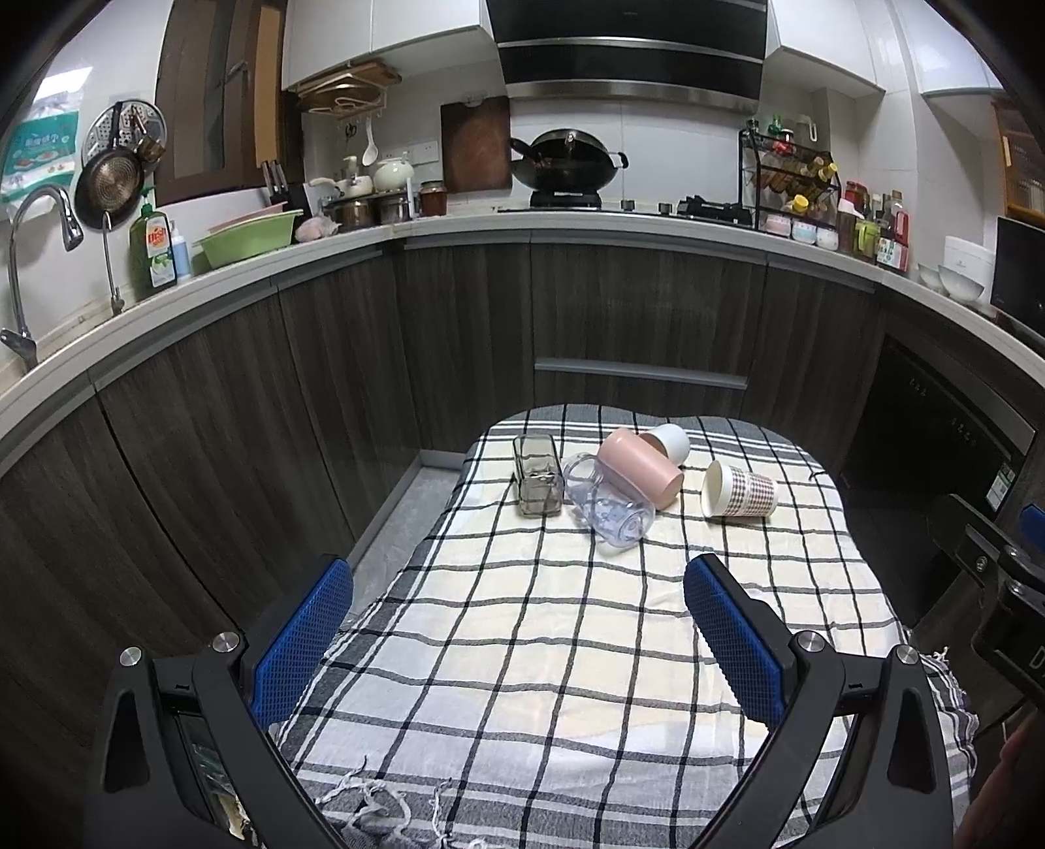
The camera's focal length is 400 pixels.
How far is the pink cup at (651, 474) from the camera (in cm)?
52.4
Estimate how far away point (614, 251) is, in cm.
86.1
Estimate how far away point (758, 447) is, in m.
0.603
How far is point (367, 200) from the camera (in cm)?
124.4
